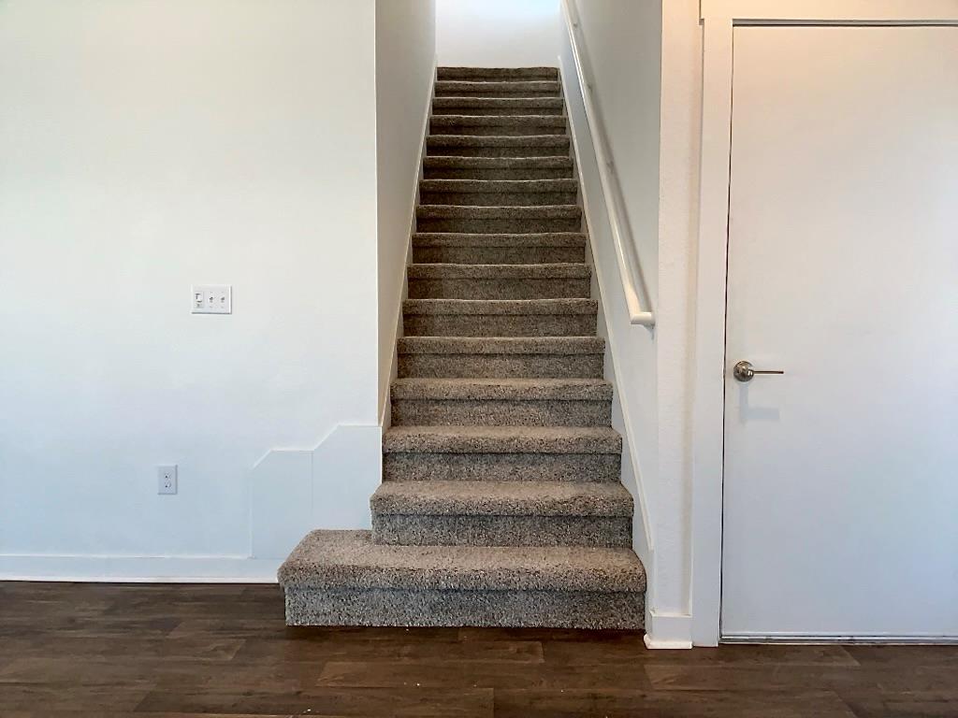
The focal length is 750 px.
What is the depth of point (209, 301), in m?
2.994
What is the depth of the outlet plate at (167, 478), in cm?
304.4
